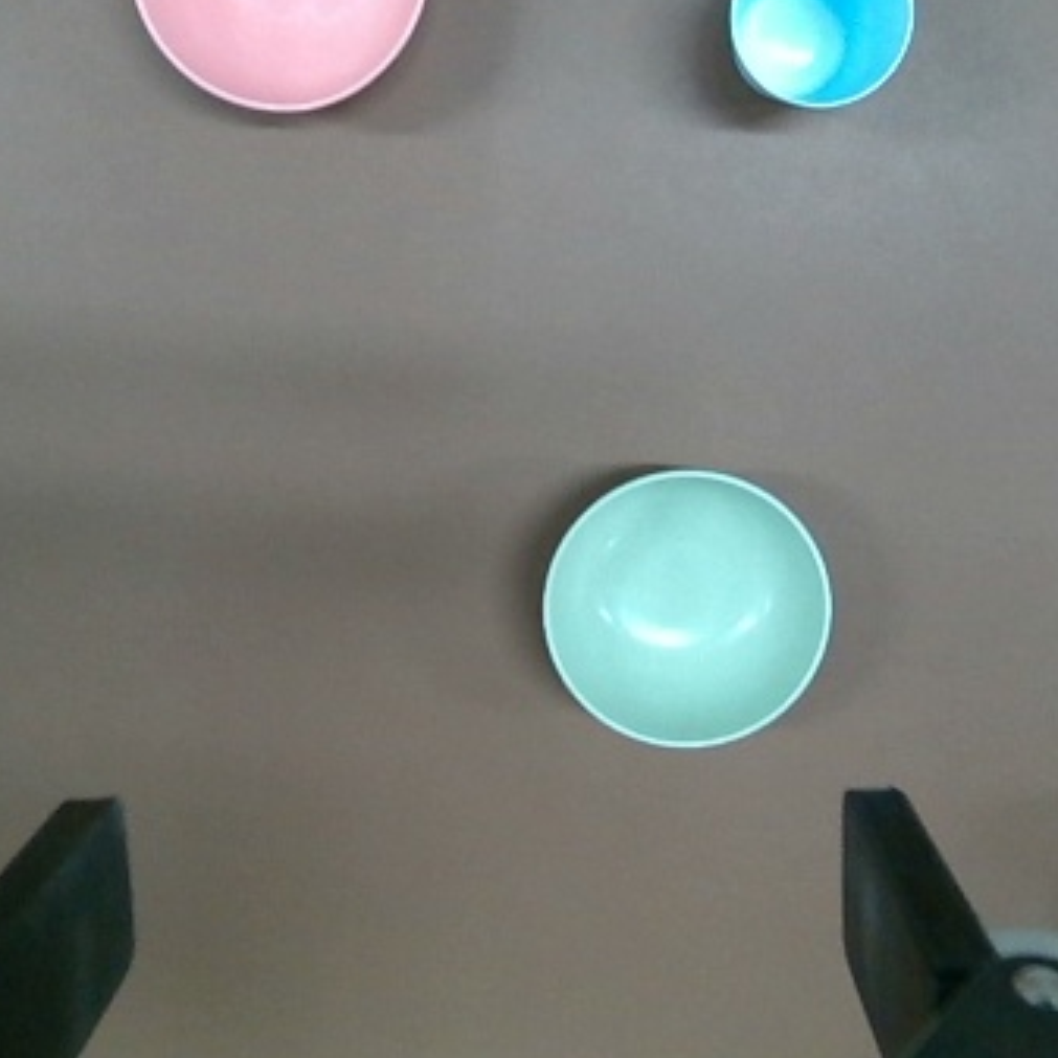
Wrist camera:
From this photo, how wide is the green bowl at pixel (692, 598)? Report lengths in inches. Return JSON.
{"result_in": 5.5}
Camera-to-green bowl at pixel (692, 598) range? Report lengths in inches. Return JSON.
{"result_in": 24.4}
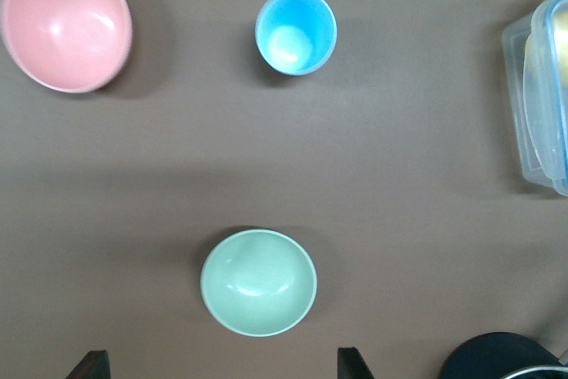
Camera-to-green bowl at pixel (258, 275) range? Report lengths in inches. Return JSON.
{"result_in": 19.9}
